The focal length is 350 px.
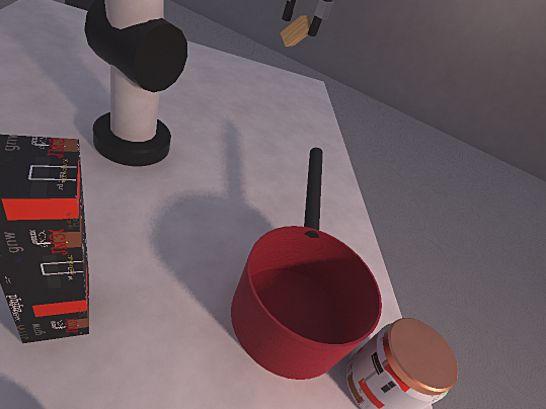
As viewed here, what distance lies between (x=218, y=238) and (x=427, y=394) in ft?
1.106

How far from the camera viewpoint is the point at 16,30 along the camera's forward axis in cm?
81.1

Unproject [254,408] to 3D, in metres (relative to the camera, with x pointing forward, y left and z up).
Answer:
(0.378, 0.020, -0.226)

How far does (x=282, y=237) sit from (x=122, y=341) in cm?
23.3

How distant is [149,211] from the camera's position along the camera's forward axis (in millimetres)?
539

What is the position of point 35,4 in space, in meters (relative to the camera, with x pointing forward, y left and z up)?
(0.943, 0.640, 0.538)

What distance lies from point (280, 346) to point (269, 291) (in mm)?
125

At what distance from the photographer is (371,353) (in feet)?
1.298

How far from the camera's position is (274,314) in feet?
1.540

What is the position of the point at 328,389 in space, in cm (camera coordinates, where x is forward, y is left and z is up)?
(42.2, -6.8, -22.6)

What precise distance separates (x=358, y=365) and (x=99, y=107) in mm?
653

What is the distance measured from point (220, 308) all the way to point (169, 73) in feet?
1.173

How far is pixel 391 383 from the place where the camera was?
1.202 feet

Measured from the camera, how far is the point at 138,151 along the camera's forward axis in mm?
582

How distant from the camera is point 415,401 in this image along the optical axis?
0.362 meters

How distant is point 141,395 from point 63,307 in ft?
0.398

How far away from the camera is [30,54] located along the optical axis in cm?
75.8

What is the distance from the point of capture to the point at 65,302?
326 mm
